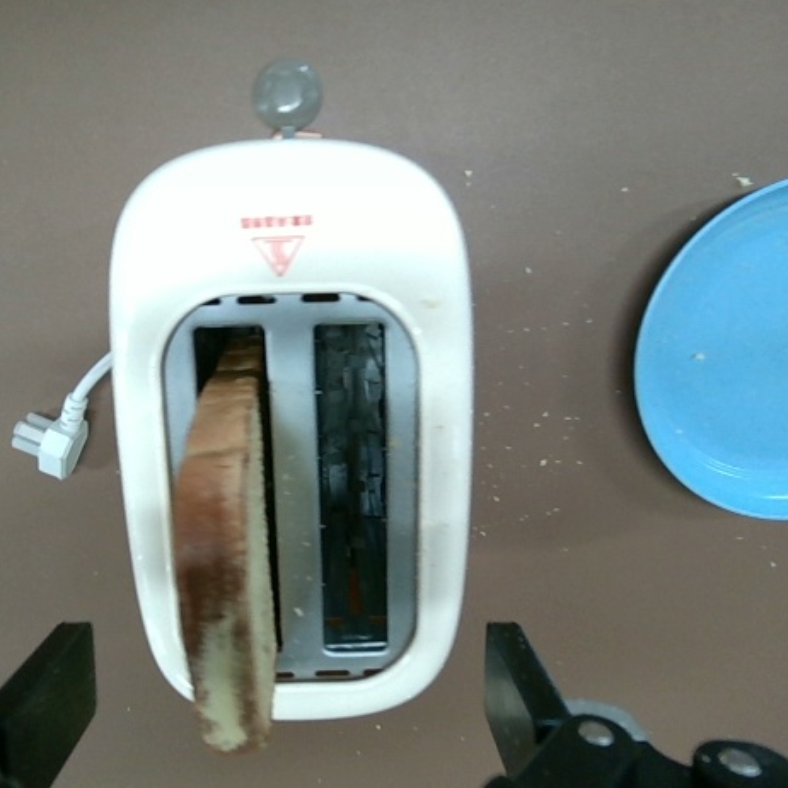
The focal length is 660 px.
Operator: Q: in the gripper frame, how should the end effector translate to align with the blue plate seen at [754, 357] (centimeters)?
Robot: Right by 25.6cm, up by 5.9cm
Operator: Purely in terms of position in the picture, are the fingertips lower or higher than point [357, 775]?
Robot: Higher
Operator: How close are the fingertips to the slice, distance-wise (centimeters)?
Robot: 3.7cm
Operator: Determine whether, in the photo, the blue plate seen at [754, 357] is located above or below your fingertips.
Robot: Above
